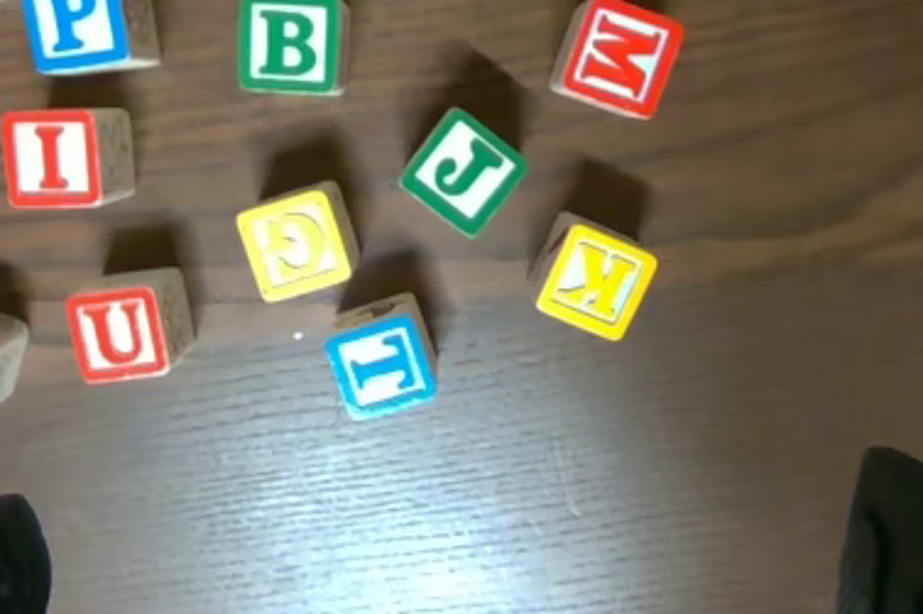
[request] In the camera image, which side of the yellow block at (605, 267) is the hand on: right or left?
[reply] left
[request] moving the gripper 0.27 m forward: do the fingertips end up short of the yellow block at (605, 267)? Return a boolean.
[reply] false
